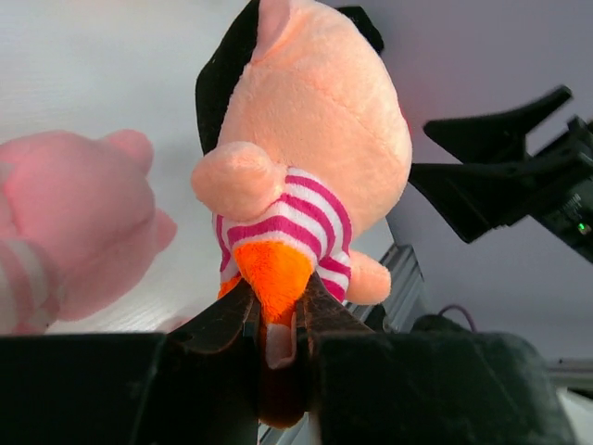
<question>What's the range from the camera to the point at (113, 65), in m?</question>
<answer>Roughly 0.32 metres.</answer>
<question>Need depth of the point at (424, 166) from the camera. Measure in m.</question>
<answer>Estimated at 0.29 metres.</answer>
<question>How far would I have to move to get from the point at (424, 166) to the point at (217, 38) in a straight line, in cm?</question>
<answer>~30 centimetres</answer>
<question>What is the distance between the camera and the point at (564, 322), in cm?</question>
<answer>I'd say 66 centimetres.</answer>
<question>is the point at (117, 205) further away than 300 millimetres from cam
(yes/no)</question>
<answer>no</answer>
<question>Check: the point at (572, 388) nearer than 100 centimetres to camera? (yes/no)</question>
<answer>yes</answer>
